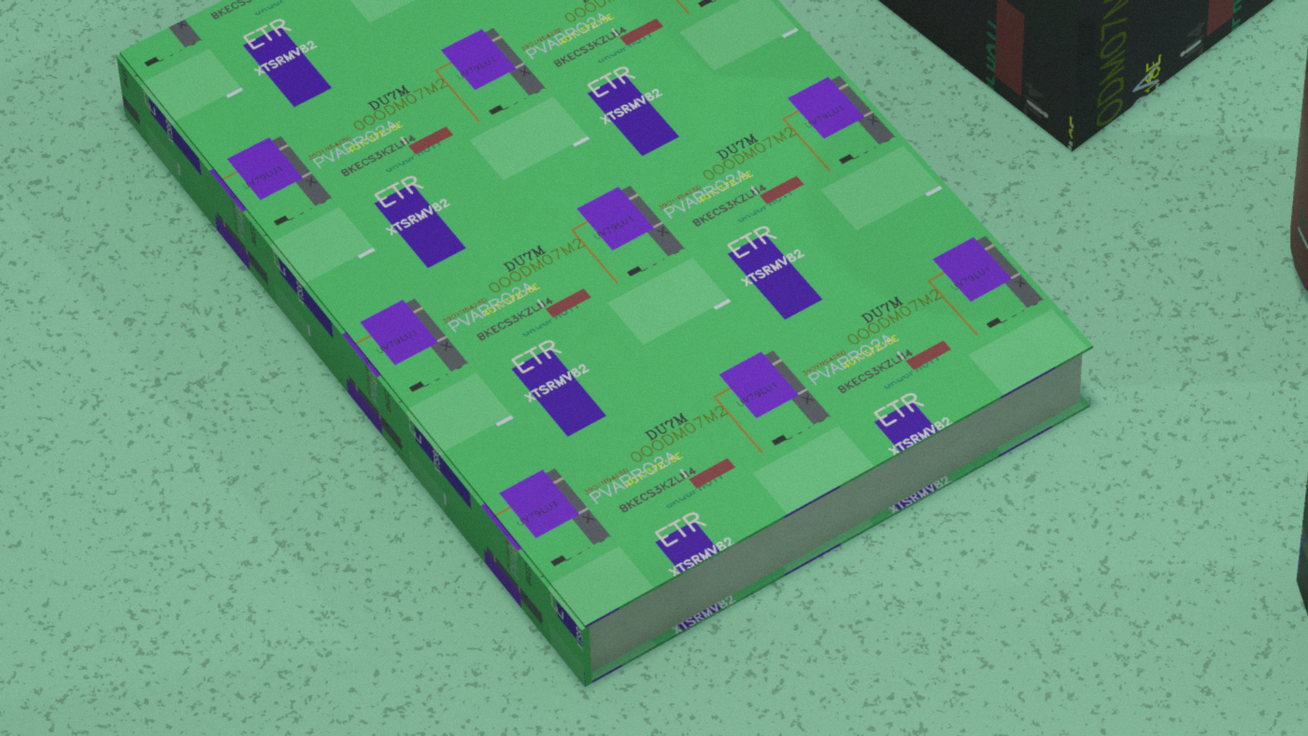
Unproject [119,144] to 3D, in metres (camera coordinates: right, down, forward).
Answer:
(-0.132, -0.055, 1.463)

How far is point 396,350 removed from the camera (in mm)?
1391

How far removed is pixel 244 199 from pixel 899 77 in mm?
170

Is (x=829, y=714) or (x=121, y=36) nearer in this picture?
(x=829, y=714)

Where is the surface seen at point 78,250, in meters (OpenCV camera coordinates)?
(-0.140, -0.029, 1.443)

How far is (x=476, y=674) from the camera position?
4.470 feet

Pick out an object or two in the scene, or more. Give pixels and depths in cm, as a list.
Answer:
- book [611, 282]: 140.2 cm

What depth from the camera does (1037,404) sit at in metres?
1.395

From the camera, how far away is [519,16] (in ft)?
4.772

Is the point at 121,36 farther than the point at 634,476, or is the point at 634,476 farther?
the point at 121,36

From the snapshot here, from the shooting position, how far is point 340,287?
1403mm

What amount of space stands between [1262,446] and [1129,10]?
0.114 m

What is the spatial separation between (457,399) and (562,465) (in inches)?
1.25

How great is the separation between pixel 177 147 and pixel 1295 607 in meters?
0.295

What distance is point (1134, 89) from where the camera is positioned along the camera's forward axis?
145.7cm

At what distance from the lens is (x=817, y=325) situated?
4.570 feet

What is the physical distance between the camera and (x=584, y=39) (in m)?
1.449

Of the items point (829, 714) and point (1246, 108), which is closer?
point (829, 714)
